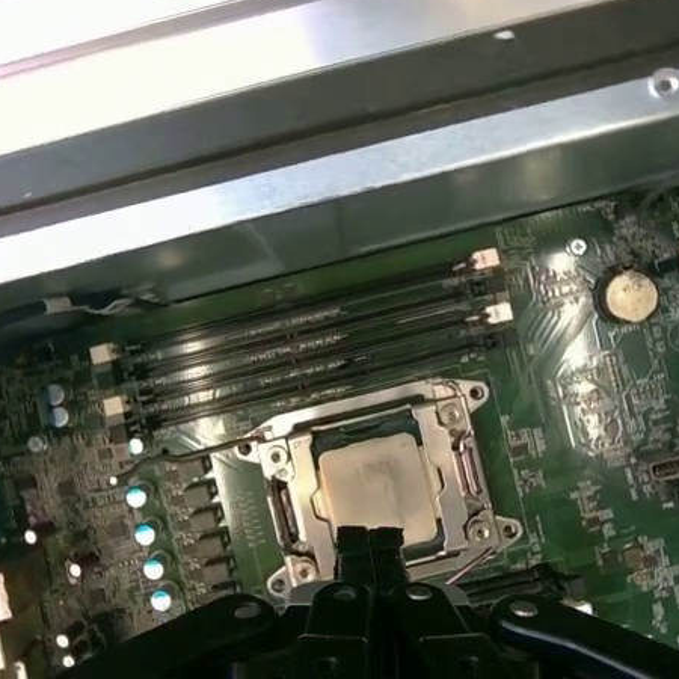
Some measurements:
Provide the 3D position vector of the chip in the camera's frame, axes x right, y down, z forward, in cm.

(1.7, 6.1, 22.8)

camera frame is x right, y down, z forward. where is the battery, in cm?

(11.4, -1.1, 22.9)

